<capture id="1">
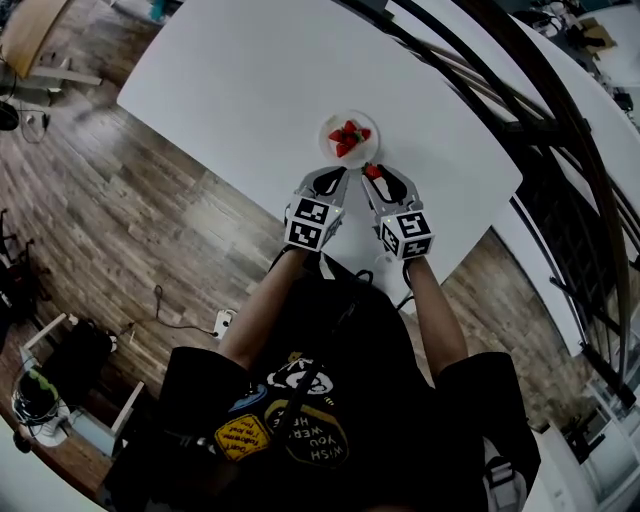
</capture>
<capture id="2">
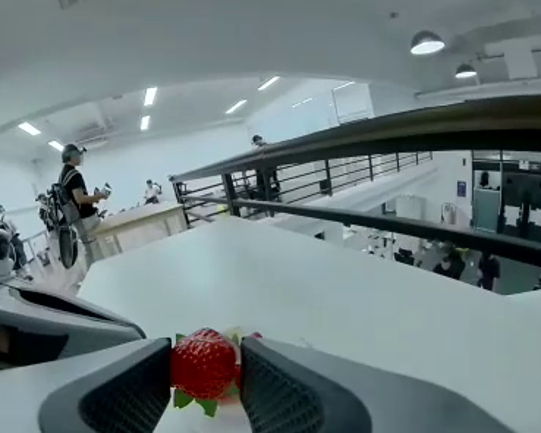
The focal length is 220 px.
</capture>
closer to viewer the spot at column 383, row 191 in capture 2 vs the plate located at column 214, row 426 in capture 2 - The plate located at column 214, row 426 in capture 2.
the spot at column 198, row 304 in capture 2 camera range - 0.4 meters.
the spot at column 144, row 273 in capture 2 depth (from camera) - 0.5 meters.
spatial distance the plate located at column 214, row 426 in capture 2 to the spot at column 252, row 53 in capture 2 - 3.8 meters.
